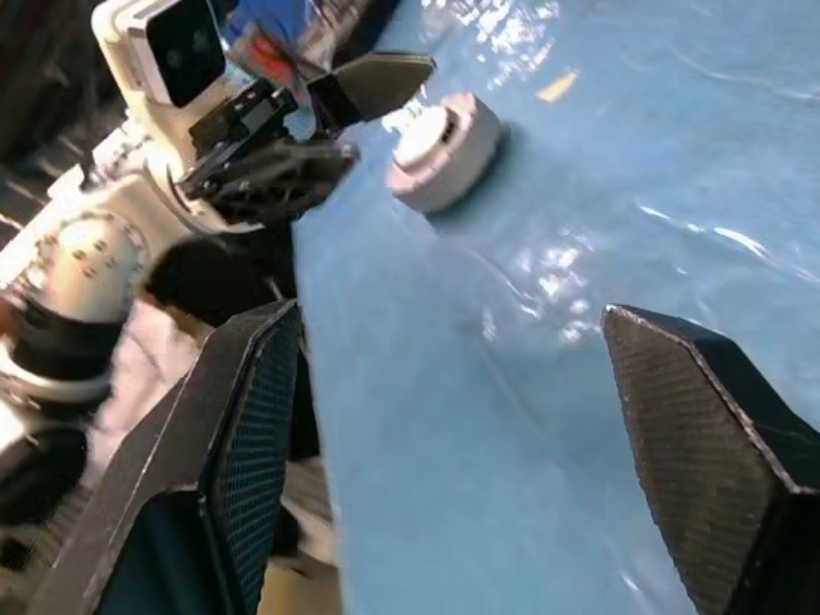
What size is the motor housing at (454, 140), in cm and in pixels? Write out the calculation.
Real span ≈ 8.6 cm
Edges: (404, 203), (483, 104)
Span in the image = √((483 - 404)² + (203 - 104)²) = 127 px
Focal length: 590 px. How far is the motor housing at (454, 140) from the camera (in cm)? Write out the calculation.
Distance = focal length × real span / span in the image = 590 × 8.6 / 127 = 40.0 cm
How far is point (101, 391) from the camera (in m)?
0.347
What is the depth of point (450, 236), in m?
0.405
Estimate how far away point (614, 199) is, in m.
0.285
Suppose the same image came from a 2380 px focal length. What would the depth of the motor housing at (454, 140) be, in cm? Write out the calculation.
Distance = focal length × real span / span in the image = 2380 × 8.6 / 127 = 161.2 cm
